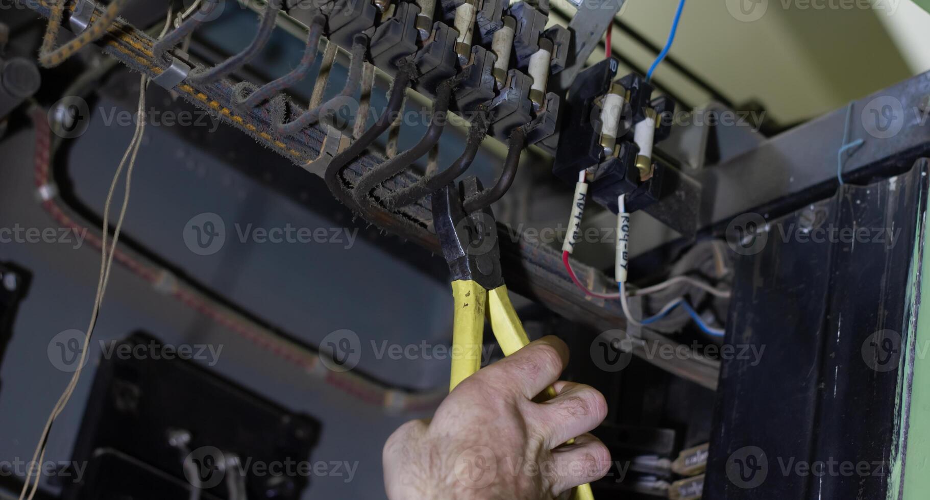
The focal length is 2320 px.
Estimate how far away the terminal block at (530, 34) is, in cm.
87.7
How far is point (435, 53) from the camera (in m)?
0.847
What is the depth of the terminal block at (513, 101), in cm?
86.3
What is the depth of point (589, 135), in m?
0.904
